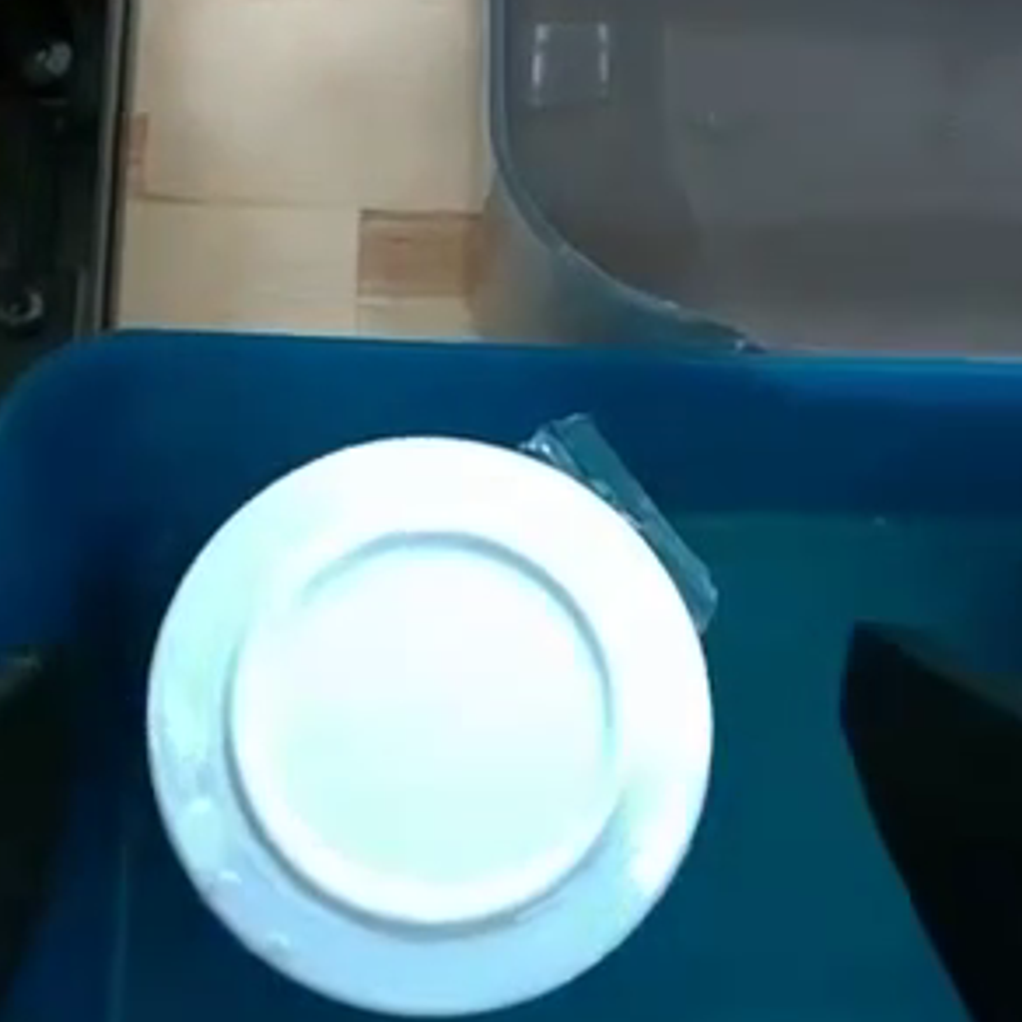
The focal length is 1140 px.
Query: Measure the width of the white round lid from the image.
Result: 4.4 centimeters
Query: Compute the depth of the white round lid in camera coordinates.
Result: 8.8 centimeters
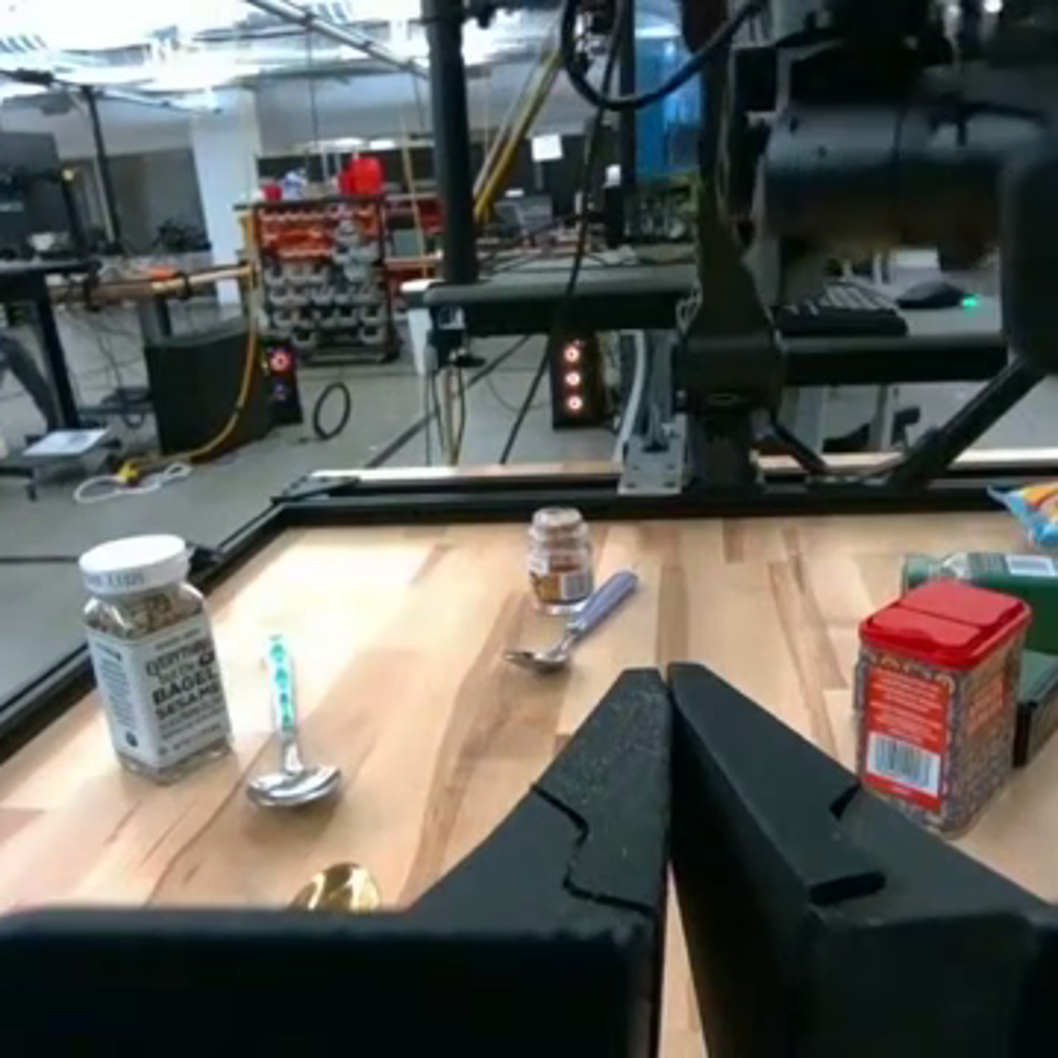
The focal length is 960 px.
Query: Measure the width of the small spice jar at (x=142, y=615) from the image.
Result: 5.4 centimeters
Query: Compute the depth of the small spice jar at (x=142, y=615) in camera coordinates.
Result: 42.5 centimeters
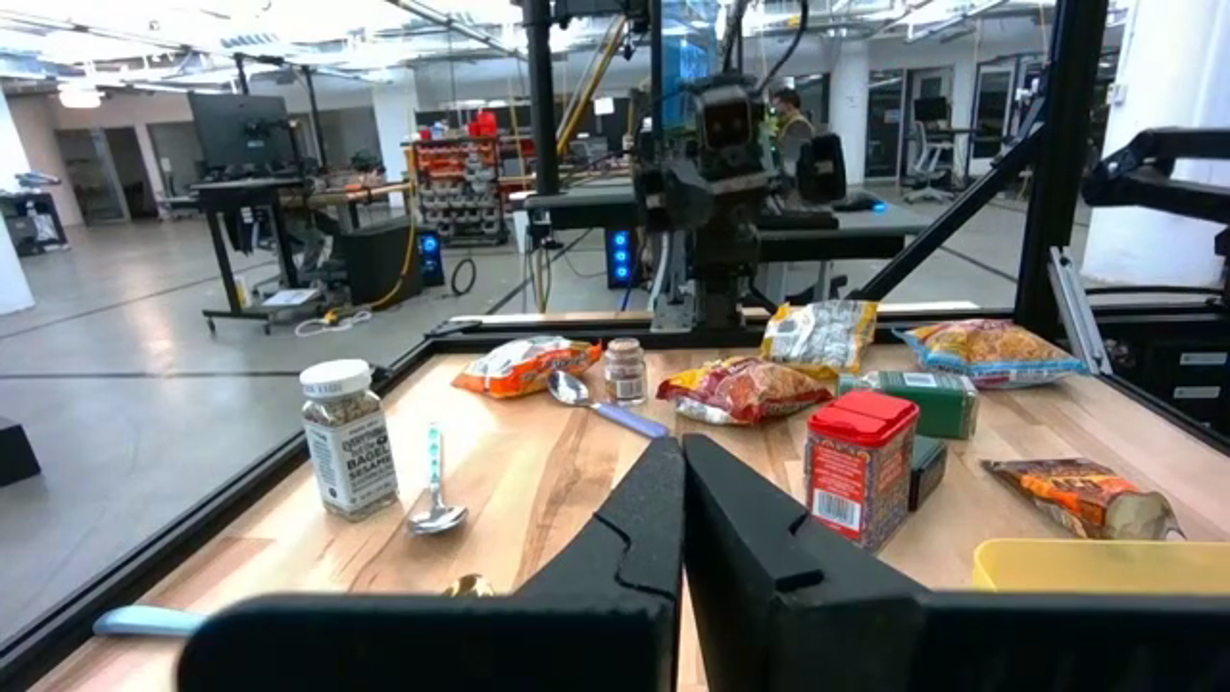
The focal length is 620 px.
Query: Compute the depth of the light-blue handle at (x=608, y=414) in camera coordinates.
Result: 58.5 centimeters
